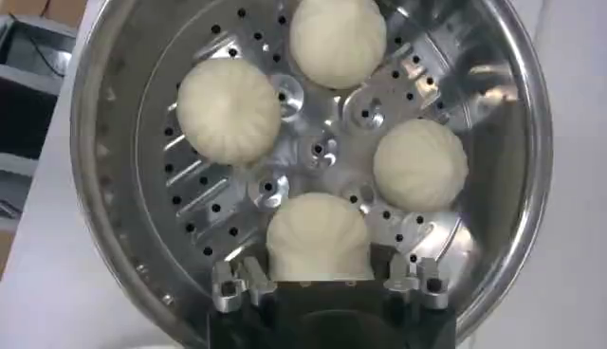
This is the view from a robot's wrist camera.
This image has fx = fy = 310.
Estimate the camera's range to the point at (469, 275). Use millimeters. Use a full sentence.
Judging by eye, the point at (469, 275) is 225 mm from the camera.

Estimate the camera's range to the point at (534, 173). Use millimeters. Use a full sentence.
Judging by eye, the point at (534, 173) is 208 mm from the camera.

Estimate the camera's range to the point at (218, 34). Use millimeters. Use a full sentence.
Judging by eye, the point at (218, 34) is 244 mm from the camera.

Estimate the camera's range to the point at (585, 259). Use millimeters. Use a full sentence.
Judging by eye, the point at (585, 259) is 449 mm from the camera.

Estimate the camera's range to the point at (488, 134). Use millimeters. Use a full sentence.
Judging by eye, the point at (488, 134) is 240 mm from the camera.

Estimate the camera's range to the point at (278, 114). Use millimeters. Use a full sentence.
Judging by eye, the point at (278, 114) is 223 mm from the camera.

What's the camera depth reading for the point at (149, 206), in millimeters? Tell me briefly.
The point at (149, 206) sits 224 mm from the camera.

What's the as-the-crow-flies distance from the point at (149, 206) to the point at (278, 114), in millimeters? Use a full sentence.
The distance from the point at (149, 206) to the point at (278, 114) is 115 mm.

